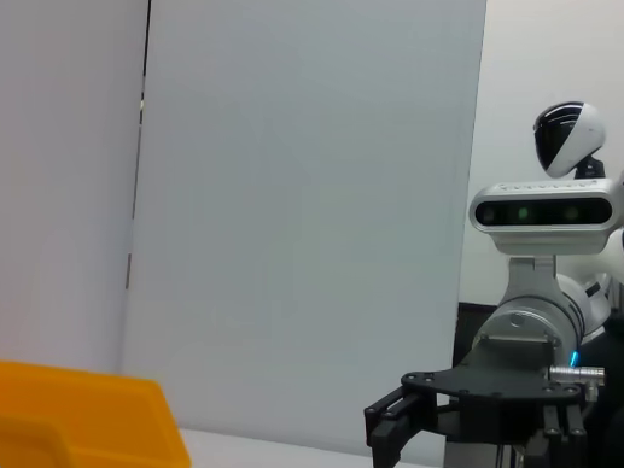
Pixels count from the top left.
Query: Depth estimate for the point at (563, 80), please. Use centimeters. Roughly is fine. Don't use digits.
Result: two hundred seventy-one centimetres
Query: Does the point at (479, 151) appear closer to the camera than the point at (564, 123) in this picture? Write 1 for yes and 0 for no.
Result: 0
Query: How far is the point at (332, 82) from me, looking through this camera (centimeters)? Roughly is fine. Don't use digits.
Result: eighty-six centimetres
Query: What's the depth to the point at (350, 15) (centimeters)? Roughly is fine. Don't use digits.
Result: eighty-six centimetres
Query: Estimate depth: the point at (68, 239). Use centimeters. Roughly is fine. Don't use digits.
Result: seventy-seven centimetres
